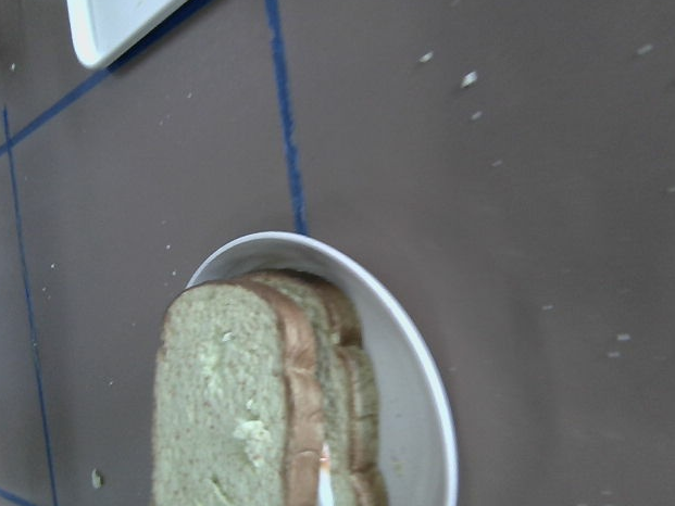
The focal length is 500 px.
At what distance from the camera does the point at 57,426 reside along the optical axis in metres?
0.48

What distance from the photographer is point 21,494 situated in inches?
21.49

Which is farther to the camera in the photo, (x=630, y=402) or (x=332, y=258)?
(x=332, y=258)

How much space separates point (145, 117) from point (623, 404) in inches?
13.67

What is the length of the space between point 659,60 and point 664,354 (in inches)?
4.28

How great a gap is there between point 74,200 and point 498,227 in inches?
14.70

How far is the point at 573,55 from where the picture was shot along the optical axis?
19.9cm

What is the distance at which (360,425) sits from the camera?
241 mm

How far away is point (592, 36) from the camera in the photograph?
0.637 ft

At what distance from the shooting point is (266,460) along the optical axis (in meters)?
0.23

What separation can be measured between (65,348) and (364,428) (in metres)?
0.35

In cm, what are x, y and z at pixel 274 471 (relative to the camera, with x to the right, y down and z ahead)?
(-2.9, 10.1, 23.2)

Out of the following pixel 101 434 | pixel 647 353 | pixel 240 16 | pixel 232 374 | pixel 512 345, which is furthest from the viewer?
pixel 101 434

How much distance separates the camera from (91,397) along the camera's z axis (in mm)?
442

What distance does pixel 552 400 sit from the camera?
0.695ft

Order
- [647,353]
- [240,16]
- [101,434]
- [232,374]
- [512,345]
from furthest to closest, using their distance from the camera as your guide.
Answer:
1. [101,434]
2. [240,16]
3. [232,374]
4. [512,345]
5. [647,353]

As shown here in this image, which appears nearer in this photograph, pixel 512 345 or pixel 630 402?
pixel 630 402

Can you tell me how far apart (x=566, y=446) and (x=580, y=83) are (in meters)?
0.15

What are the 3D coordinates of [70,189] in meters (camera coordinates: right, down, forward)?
(-0.235, -0.056, 0.442)

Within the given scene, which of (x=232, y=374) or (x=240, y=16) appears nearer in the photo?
(x=232, y=374)

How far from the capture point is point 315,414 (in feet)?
0.78

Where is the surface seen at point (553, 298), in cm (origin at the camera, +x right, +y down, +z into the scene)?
(9.0, 1.9, 20.9)

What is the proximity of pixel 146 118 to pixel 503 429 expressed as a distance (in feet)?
1.03
